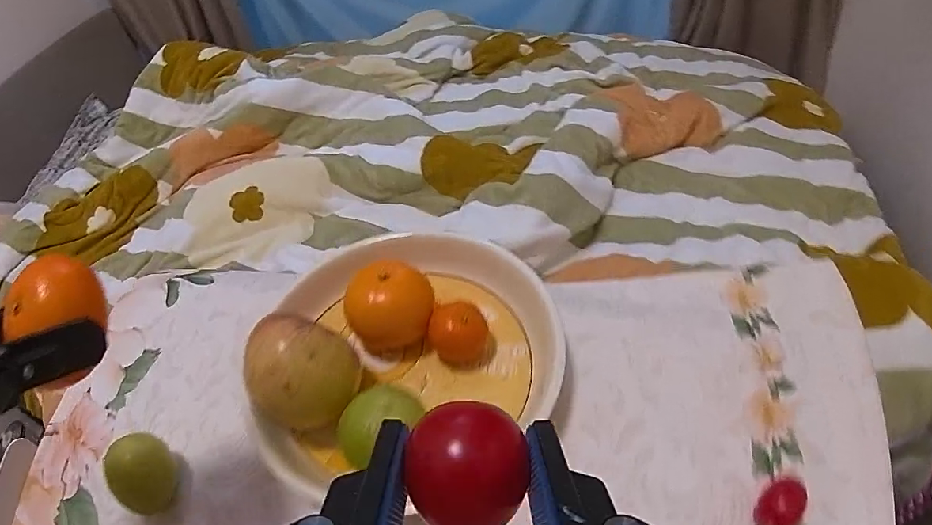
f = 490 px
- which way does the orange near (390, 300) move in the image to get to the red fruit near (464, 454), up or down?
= down
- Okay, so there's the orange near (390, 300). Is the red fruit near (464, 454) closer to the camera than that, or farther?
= closer
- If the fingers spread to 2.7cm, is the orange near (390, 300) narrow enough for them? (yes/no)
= no
